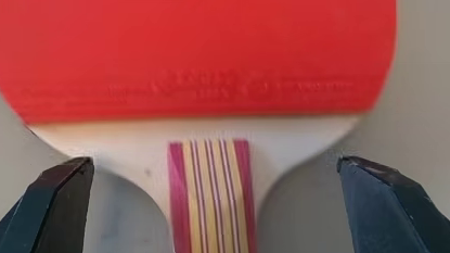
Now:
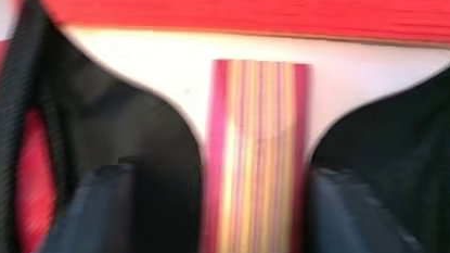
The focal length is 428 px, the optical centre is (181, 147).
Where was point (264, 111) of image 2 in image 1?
moved
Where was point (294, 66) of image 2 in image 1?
moved
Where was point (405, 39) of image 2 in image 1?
moved
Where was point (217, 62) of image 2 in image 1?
moved
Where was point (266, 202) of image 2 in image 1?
moved
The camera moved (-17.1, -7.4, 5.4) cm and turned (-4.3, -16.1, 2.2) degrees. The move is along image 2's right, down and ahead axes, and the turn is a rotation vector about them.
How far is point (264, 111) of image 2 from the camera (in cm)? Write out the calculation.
Same point in image 1: it moved, so can't triangulate
Estimated depth ≈ 9.5 cm
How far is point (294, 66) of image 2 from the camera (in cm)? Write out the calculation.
Same point in image 1: it moved, so can't triangulate
Estimated depth ≈ 9.6 cm
